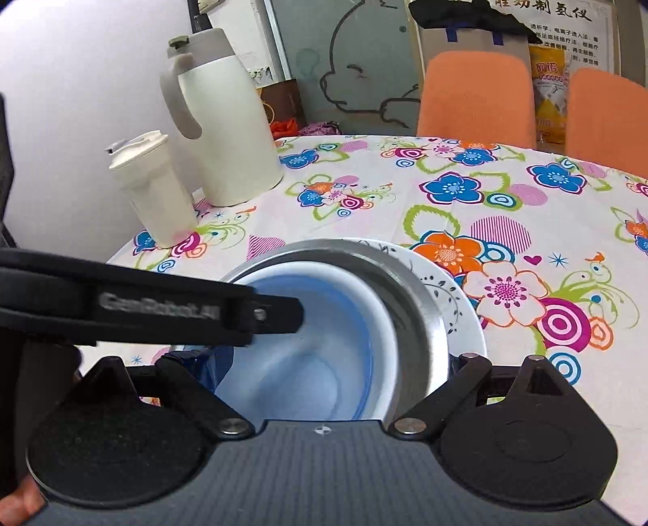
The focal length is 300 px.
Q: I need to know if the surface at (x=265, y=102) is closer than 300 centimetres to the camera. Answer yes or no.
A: yes
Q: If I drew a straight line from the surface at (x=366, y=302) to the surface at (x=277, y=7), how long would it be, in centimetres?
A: Straight line: 181 centimetres.
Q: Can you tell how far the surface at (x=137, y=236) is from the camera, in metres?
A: 0.42 metres, roughly.
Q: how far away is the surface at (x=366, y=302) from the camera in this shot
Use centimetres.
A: About 12 centimetres.
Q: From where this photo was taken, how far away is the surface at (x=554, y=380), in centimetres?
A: About 7 centimetres from the camera.
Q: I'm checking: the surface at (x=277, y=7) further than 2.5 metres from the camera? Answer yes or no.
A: no
